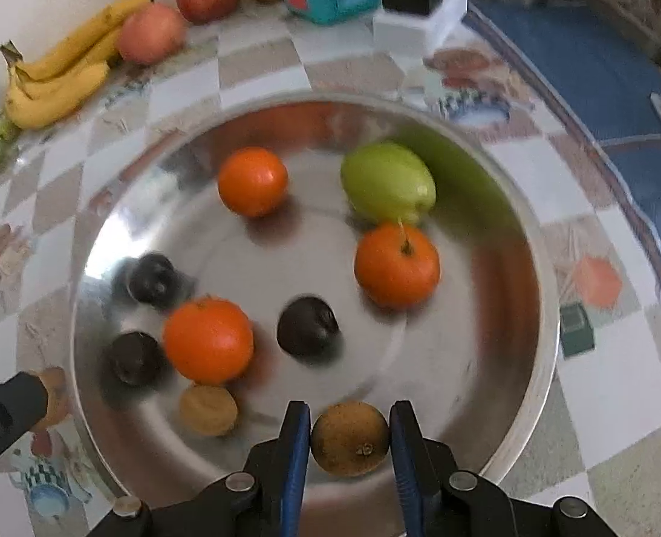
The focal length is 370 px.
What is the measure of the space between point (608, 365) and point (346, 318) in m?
0.13

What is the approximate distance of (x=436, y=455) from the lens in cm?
8.8

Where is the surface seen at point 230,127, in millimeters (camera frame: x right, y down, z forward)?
(-59, -84, 202)

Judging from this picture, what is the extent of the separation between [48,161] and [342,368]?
0.35 meters

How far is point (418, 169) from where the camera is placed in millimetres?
161

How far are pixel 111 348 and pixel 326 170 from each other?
0.497 ft

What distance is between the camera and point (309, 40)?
0.28m

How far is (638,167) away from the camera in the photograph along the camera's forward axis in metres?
0.18

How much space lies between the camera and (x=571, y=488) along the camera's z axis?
0.12 m

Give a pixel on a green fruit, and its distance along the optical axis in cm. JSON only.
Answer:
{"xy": [387, 183], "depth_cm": 16.3}

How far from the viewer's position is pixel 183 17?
32.9 cm

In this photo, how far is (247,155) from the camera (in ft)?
0.59

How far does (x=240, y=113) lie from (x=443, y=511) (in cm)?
21.1

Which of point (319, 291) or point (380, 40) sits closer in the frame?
point (319, 291)

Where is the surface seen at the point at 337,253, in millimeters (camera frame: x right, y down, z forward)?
(4, -7, 187)

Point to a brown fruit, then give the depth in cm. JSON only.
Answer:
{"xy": [349, 438], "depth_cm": 10.9}

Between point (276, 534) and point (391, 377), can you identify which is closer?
point (276, 534)

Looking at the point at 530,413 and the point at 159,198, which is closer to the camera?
the point at 530,413

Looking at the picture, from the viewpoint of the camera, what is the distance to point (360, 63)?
25.3 centimetres
